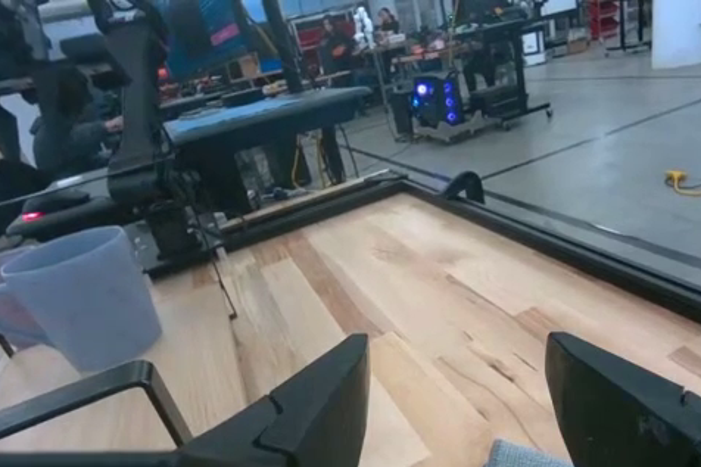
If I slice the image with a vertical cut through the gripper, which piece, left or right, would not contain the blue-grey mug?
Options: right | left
right
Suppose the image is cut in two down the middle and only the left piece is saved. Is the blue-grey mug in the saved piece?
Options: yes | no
yes
